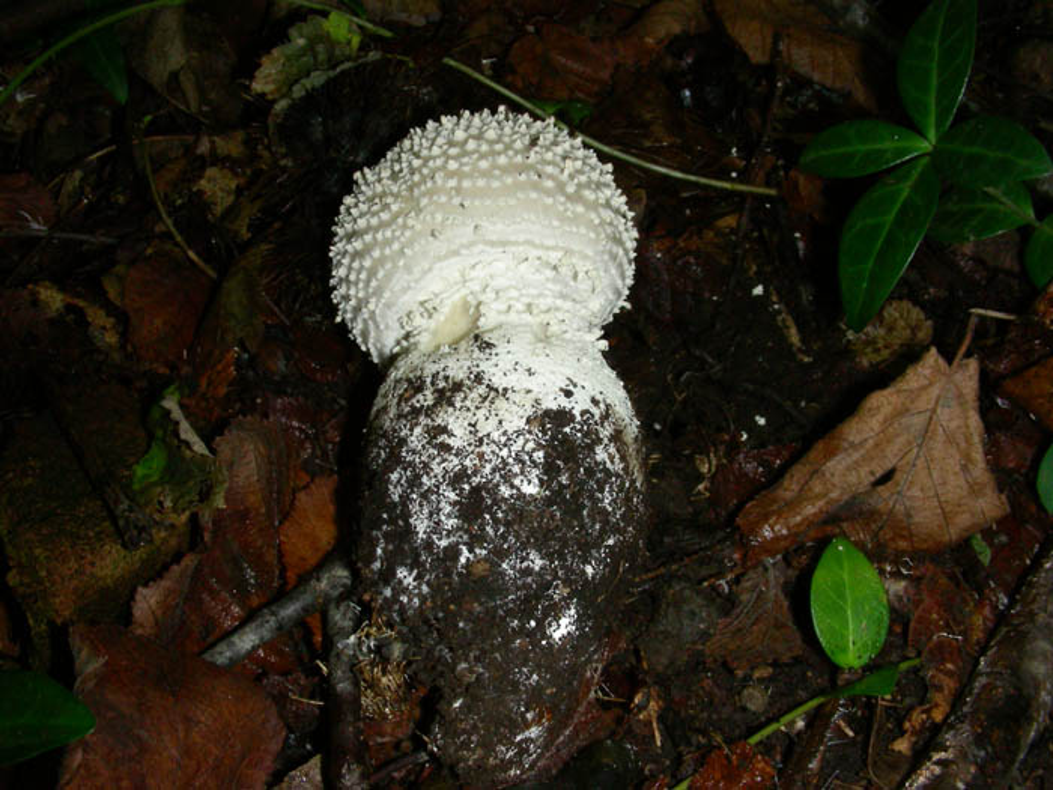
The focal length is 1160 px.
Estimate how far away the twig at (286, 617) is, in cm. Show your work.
Edges: (215, 664), (348, 566)
True size ~ 3.6 cm
Apparent size = sqrt((348 - 215)**2 + (664 - 566)**2) = 165 px
Distance = focal length * true size / apparent size = 1160 * 3.6 / 165 = 25.3 cm
